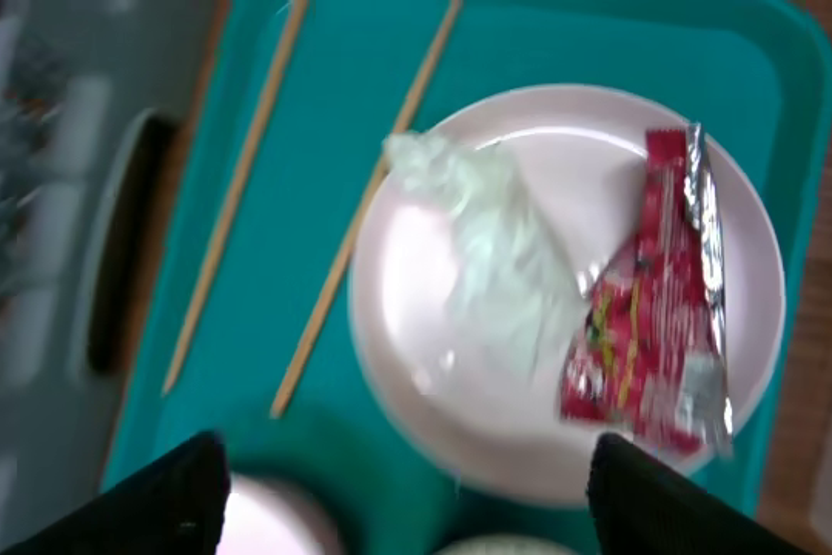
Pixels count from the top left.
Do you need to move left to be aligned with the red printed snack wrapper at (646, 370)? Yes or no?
No
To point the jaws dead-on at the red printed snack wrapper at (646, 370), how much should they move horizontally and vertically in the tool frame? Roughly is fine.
10 centimetres right, 6 centimetres down
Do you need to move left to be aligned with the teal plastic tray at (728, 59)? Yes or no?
No
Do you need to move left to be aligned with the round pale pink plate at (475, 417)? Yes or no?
No
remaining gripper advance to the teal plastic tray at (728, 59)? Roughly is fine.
About 19 centimetres
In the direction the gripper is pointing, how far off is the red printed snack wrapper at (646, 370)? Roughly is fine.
About 11 centimetres
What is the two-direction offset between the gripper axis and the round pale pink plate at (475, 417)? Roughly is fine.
3 centimetres right, 9 centimetres down
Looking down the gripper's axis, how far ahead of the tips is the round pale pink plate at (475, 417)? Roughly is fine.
About 12 centimetres
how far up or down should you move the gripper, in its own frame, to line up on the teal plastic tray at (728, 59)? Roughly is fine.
7 centimetres up
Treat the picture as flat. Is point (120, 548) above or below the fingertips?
Below
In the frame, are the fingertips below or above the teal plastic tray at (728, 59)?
Below
